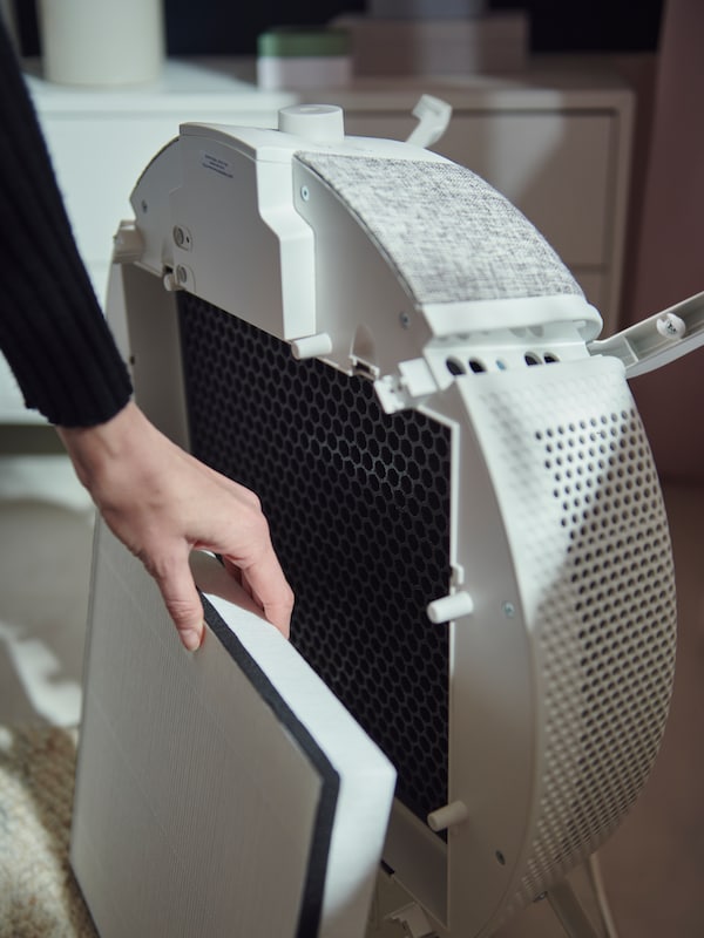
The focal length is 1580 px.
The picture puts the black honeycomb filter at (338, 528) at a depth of ninety-three centimetres.
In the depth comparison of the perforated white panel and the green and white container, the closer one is the perforated white panel.
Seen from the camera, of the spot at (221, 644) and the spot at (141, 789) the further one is the spot at (141, 789).
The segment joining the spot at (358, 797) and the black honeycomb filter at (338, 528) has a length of twenty-three centimetres.
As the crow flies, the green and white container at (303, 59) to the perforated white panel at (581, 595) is ninety-seven centimetres.
